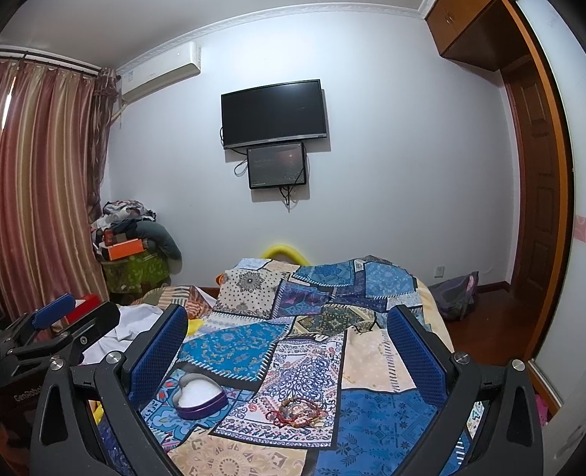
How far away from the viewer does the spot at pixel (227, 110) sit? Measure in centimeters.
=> Close to 149.9 centimeters.
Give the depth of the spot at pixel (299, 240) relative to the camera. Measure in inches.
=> 67.5 inches from the camera.
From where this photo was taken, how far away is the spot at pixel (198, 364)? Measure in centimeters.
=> 44.0 centimeters or so.
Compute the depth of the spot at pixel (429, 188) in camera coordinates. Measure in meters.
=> The camera is 1.508 meters from the spot at pixel (429, 188).
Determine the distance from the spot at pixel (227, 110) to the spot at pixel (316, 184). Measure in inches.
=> I'd say 33.7 inches.
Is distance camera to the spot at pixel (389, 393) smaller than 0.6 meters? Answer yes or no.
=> yes
